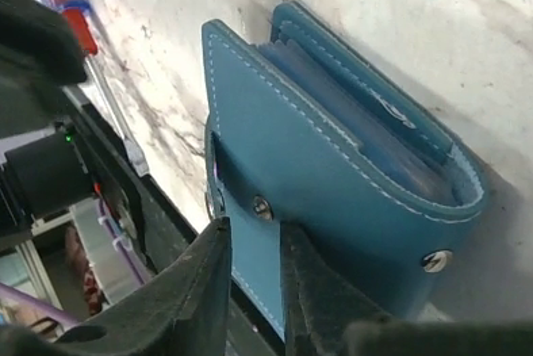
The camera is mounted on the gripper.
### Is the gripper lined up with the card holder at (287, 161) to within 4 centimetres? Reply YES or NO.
YES.

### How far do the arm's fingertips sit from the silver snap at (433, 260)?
About 5.7 centimetres.

